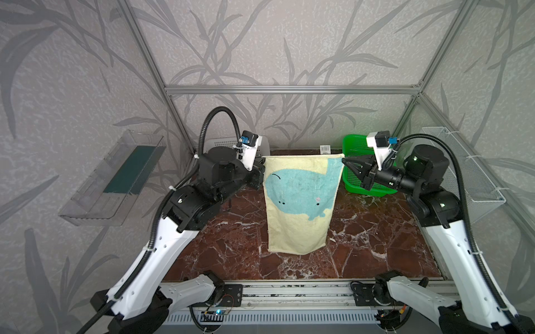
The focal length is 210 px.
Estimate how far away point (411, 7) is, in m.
0.743
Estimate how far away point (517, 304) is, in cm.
58.4
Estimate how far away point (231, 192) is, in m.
0.467
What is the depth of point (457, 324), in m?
0.399
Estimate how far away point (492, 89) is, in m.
0.670
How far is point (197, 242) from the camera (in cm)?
88.1
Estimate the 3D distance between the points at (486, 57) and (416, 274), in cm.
81.2
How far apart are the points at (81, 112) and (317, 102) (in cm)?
90.8
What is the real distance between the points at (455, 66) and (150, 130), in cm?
128.1
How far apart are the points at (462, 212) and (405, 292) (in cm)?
30.1
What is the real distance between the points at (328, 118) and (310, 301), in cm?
85.9
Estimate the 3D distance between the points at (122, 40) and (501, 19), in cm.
126.3
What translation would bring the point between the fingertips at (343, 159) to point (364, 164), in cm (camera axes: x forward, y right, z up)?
-5.9, 3.8, -1.5
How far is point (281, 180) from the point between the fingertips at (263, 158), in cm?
9.1
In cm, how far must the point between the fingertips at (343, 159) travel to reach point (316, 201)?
16.3
